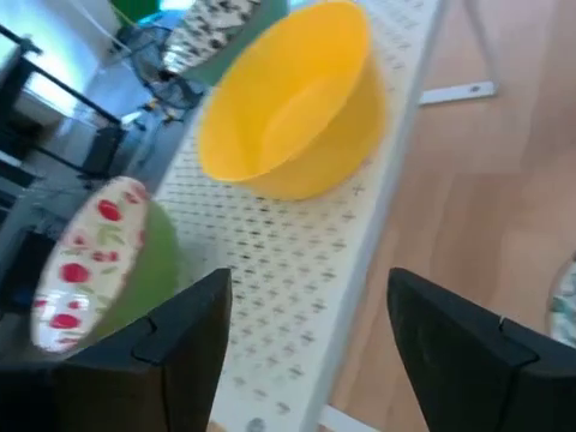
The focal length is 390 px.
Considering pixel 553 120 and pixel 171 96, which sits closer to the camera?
pixel 553 120

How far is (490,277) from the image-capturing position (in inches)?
11.02

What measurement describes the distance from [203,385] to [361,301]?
0.27m

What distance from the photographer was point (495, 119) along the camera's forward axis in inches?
13.37

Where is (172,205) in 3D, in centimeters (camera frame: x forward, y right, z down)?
(32.5, -9.8, -0.9)

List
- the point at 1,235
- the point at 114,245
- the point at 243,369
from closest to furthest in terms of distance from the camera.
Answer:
the point at 243,369 < the point at 114,245 < the point at 1,235

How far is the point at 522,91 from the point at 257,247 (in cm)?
26.9

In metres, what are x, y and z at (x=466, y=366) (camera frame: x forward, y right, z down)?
(0.069, 0.031, 0.026)

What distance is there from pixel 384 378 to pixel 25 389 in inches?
11.33

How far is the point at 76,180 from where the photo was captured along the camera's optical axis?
3231mm

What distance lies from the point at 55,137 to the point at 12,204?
4.008 feet

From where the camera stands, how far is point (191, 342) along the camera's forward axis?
2.63 inches

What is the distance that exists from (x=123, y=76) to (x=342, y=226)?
4294 mm

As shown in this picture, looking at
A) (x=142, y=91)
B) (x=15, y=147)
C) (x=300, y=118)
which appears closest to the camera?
(x=300, y=118)

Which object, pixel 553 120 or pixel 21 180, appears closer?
pixel 553 120

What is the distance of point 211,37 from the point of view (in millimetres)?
305

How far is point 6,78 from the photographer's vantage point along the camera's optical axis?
8.022 feet

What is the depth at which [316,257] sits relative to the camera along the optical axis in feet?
0.68

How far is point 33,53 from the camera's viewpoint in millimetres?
2592

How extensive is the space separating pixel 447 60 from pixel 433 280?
9.35 inches

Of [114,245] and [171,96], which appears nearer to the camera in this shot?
[114,245]

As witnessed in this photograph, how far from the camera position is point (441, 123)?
37.2 centimetres

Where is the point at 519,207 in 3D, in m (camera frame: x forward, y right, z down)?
(0.292, 0.171, -0.007)
